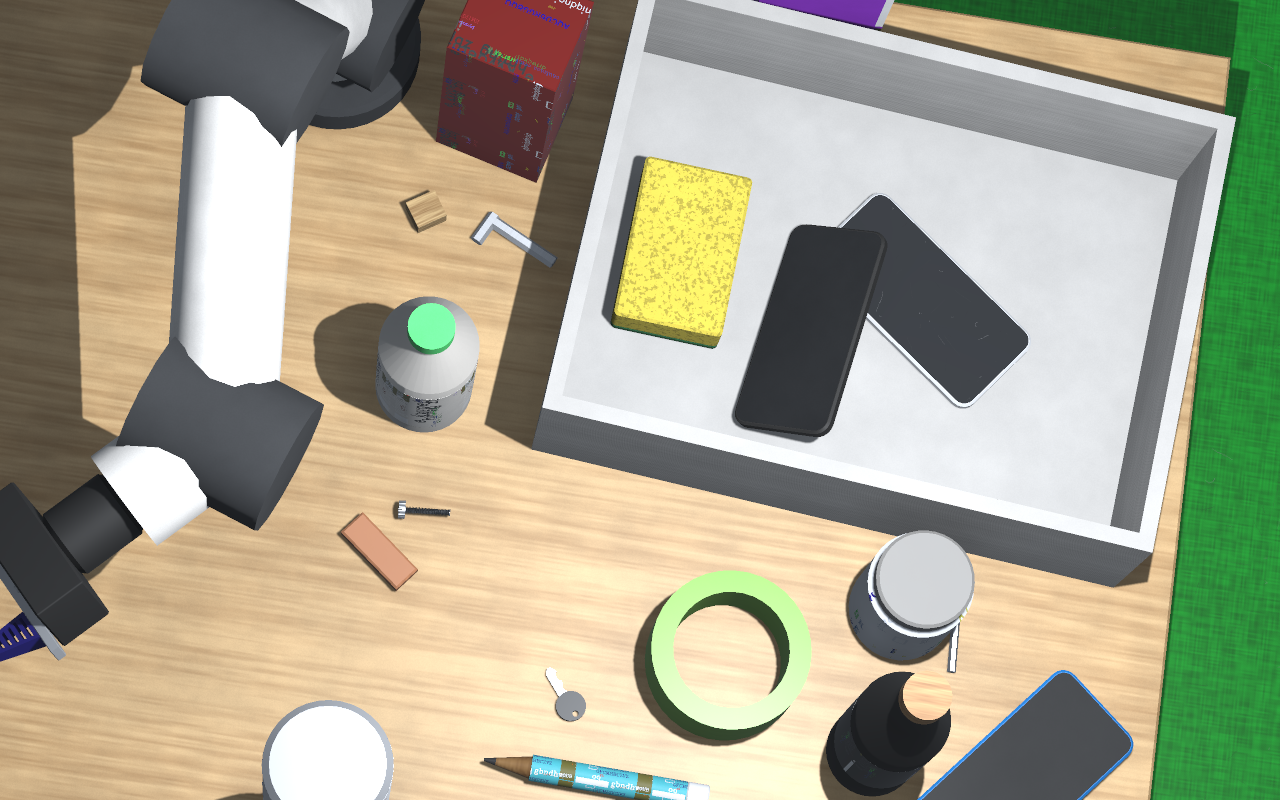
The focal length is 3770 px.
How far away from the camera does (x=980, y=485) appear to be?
8.299 ft

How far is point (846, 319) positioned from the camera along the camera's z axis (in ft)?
8.22

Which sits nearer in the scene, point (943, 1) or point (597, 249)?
point (597, 249)

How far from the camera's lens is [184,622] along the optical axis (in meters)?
2.46

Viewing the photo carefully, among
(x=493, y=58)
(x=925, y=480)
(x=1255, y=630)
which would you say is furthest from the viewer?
(x=1255, y=630)

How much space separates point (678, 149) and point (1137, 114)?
31.2 centimetres

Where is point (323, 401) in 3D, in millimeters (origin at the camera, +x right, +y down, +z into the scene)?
(-210, 1, 2507)

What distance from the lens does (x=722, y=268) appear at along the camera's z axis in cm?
251.2

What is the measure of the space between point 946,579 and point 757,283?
270 millimetres

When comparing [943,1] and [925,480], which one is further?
[943,1]

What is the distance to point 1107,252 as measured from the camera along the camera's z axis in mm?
2576

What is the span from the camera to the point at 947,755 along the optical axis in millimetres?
2487

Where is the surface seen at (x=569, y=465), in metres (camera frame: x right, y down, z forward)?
(-0.047, 0.044, 2.511)

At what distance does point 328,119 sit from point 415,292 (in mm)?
130

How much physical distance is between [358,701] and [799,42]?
1.712ft

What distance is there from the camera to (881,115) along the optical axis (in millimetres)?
2585

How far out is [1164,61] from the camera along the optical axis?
2.62m
